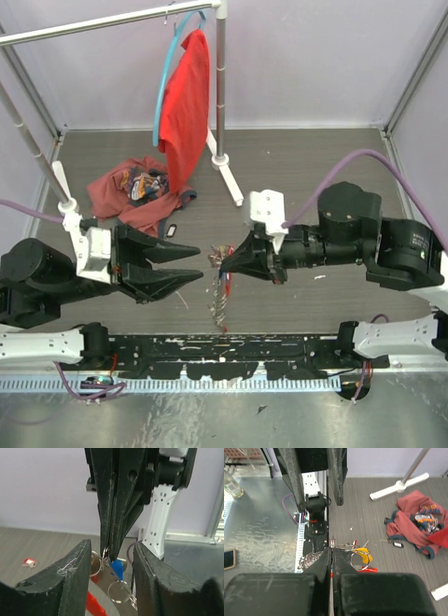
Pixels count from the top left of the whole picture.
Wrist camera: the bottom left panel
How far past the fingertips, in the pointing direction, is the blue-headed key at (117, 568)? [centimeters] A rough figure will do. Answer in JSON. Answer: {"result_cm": 1}
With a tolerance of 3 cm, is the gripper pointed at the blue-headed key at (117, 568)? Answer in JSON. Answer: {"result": false}
